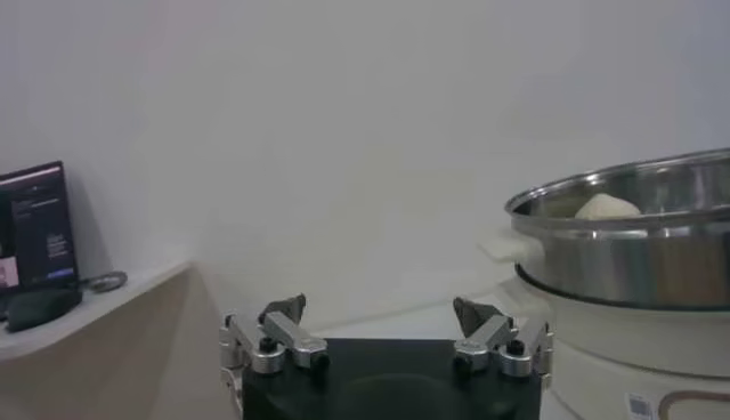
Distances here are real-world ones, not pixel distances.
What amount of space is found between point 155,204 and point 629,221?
835mm

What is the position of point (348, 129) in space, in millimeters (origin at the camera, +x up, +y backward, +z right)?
(160, -733, -36)

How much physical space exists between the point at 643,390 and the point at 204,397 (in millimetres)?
869

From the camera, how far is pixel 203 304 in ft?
2.711

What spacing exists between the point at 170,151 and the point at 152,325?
1.310 feet

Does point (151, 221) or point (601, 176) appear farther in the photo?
point (151, 221)

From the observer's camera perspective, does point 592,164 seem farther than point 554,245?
Yes

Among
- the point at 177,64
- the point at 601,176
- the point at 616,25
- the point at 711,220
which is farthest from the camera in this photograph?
the point at 177,64

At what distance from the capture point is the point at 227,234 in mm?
794

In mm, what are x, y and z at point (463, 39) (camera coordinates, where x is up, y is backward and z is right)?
(315, -686, 178)

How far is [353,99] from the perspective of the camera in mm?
724

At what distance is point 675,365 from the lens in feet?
0.942

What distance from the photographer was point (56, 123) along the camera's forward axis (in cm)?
80.1

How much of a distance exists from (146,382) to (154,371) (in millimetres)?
38

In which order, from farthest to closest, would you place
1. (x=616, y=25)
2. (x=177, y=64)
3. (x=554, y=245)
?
(x=177, y=64), (x=616, y=25), (x=554, y=245)

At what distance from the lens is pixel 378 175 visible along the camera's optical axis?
740 mm

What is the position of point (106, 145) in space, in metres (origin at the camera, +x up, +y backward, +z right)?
(0.141, -0.796, -0.557)

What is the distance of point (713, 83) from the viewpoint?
2.095ft

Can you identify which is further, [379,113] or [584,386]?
[379,113]

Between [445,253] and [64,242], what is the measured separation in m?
0.803

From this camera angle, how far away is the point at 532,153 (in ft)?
2.289

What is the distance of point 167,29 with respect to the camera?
745mm

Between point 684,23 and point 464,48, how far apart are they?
36.4 centimetres
